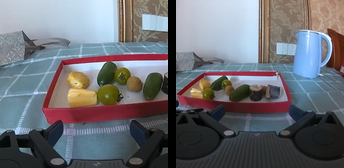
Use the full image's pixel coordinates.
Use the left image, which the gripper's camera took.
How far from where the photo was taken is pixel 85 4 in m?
0.65

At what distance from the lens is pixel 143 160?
5.6cm

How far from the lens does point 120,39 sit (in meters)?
0.65

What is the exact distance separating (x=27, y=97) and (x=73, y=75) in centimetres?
10.9

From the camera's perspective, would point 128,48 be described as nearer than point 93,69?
No

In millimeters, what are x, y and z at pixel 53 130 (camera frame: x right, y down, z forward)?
(-28, 41, 112)

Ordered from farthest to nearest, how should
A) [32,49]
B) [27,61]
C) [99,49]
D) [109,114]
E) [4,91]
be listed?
[32,49] > [99,49] > [27,61] > [4,91] > [109,114]

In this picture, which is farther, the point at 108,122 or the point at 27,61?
the point at 27,61

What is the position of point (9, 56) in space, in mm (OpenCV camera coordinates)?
(-297, -110, 462)

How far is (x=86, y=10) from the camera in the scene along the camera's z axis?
26.41 inches

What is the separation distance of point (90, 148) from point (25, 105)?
156 millimetres

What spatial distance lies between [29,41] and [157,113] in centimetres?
53.5

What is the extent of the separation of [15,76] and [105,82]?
0.28 m

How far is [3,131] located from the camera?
18.9cm

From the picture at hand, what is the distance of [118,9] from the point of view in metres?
0.58

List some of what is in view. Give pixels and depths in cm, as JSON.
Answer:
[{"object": "brown longan", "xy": [134, 83], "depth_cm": 23.2}, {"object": "shallow red box", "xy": [116, 111], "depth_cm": 17.6}, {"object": "patterned paper bag", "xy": [0, 48], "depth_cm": 45.3}]

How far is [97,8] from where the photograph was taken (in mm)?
663

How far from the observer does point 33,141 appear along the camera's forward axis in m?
0.08
